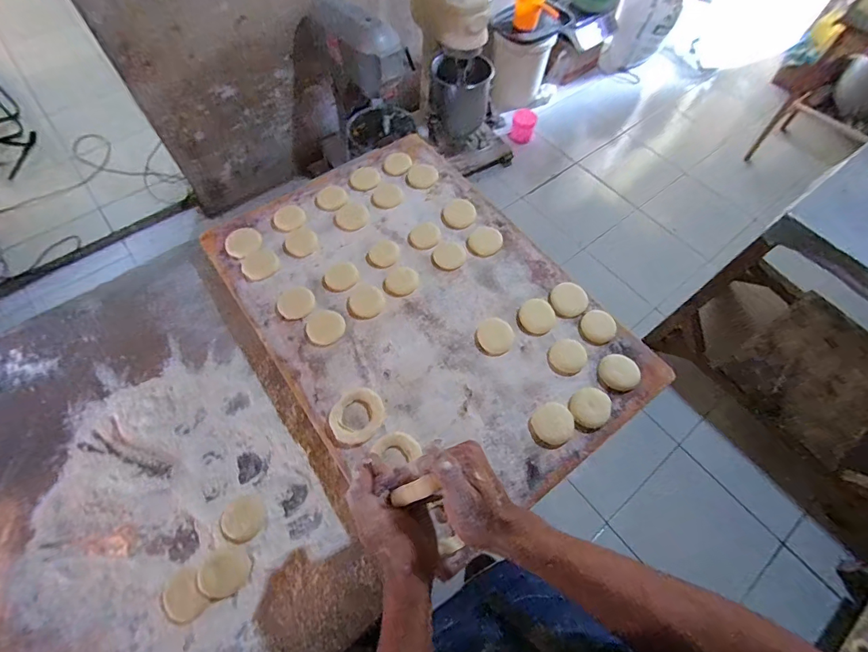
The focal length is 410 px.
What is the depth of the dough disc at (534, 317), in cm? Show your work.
Edges: (517, 317), (556, 317)
Real size: about 5.5 cm
Size in the image = 556 - 517 = 39 px
Distance = focal length * real size / size in the image = 410 * 5.5 / 39 = 57.8 cm
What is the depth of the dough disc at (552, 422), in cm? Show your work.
Edges: (552, 402), (552, 448)
Real size: about 5.7 cm
Size in the image = 448 - 402 = 46 px
Distance = focal length * real size / size in the image = 410 * 5.7 / 46 = 50.8 cm
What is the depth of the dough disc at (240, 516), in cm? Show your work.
Edges: (242, 495), (242, 543)
Real size: about 5.6 cm
Size in the image = 543 - 495 = 48 px
Distance = focal length * real size / size in the image = 410 * 5.6 / 48 = 47.8 cm
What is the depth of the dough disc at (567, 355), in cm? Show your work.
Edges: (547, 357), (587, 357)
Real size: about 5.4 cm
Size in the image = 587 - 547 = 40 px
Distance = focal length * real size / size in the image = 410 * 5.4 / 40 = 55.4 cm
